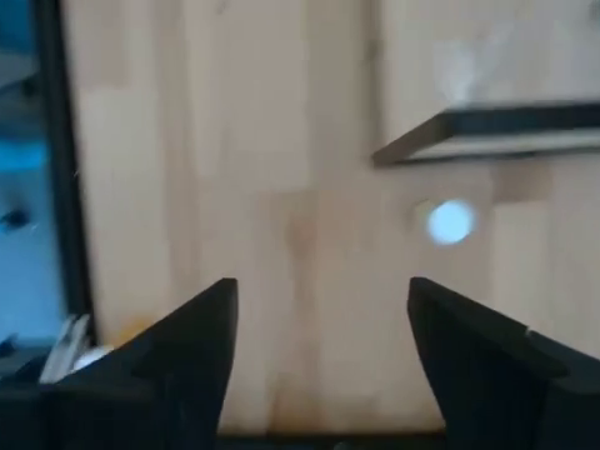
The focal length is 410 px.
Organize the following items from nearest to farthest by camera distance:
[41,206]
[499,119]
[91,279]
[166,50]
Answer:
[499,119], [166,50], [91,279], [41,206]

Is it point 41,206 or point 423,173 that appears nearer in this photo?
point 423,173

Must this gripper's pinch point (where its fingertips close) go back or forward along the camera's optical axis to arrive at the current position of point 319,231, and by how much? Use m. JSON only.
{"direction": "forward", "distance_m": 0.215}

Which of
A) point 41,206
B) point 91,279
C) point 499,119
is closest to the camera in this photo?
point 499,119

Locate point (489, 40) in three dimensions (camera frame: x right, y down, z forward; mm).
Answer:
(121, -118, 259)

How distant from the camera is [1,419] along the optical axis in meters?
0.035

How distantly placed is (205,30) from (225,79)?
0.040 meters

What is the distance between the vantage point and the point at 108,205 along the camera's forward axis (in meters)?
0.332

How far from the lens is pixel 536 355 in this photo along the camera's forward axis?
64 mm

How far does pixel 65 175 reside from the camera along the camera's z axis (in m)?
0.326

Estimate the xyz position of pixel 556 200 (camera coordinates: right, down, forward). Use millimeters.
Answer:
(198, -19, 314)

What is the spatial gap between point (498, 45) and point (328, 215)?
163 mm

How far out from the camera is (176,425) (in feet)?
0.201

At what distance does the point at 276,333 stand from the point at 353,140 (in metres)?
0.167

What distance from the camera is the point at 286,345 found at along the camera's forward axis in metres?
0.337

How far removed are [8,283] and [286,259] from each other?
122.4 centimetres

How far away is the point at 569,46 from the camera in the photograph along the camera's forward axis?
25.7 centimetres

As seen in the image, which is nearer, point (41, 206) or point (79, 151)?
point (79, 151)

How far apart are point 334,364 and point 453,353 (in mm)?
269

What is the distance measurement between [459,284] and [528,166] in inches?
4.10

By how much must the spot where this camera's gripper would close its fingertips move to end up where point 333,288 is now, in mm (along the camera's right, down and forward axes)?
(18, 33, 220)

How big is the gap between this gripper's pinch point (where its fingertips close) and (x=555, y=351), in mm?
55

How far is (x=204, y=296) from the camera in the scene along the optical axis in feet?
0.292

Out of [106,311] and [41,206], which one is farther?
[41,206]

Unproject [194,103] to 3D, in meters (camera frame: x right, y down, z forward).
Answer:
(-0.083, -0.096, 0.318)

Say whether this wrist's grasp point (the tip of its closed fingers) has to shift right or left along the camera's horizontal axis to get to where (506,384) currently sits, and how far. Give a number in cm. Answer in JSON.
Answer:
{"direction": "right", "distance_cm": 2.5}

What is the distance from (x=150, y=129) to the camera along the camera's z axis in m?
0.322
